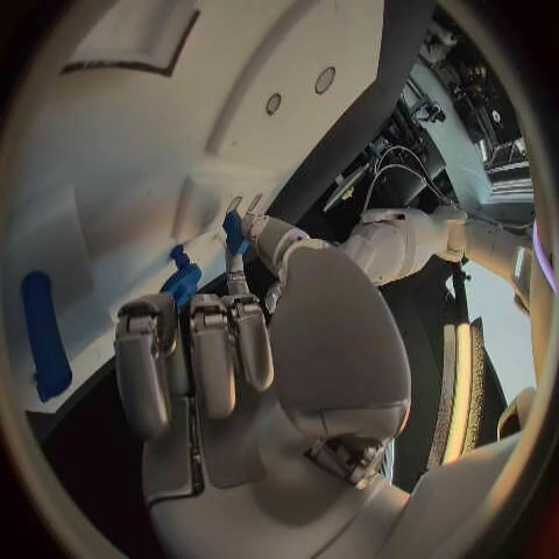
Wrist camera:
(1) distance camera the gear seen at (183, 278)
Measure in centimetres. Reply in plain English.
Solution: The distance from the camera to the gear seen at (183, 278) comes out to 16.6 cm.
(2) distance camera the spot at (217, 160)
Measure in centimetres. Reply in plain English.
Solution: The distance from the camera to the spot at (217, 160) comes out to 9.1 cm.
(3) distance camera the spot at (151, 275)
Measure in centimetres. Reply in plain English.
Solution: The distance from the camera to the spot at (151, 275) comes out to 12.5 cm.
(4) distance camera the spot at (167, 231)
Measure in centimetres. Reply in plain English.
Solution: The distance from the camera to the spot at (167, 231) comes out to 10.4 cm.
